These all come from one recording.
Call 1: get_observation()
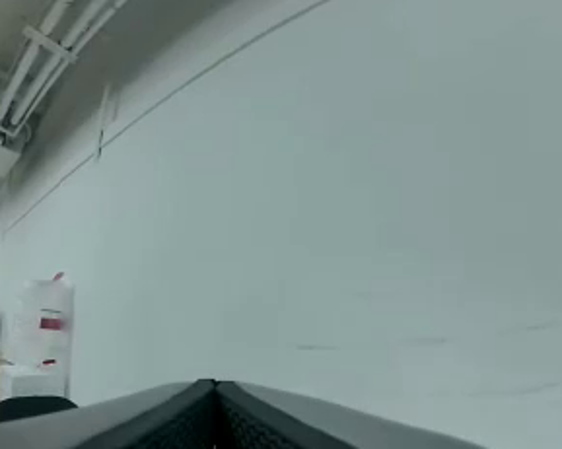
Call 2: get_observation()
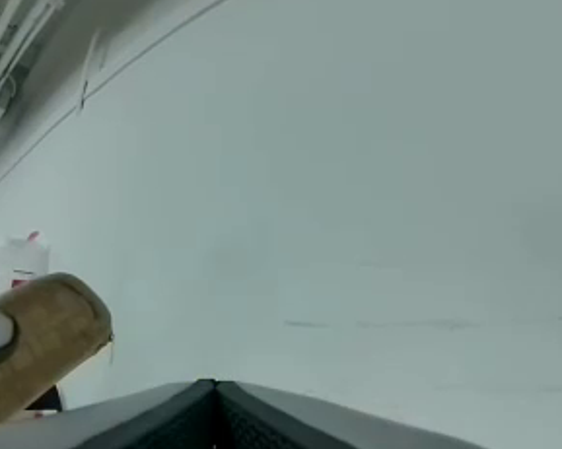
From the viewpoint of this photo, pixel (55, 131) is 141.5 cm away.
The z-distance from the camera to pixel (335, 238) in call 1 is 68.3 cm.
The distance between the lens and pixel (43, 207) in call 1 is 180.2 cm.
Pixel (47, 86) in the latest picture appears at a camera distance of 173.9 cm.
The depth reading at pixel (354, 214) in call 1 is 67.7 cm.
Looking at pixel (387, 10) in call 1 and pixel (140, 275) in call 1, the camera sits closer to pixel (387, 10) in call 1.
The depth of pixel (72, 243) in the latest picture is 100.1 cm.
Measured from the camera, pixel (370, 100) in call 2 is 59.2 cm away.
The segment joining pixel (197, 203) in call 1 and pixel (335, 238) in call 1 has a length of 47.8 cm.
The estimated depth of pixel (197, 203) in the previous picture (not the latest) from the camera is 93.2 cm.
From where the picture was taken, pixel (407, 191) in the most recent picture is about 52.3 cm away.
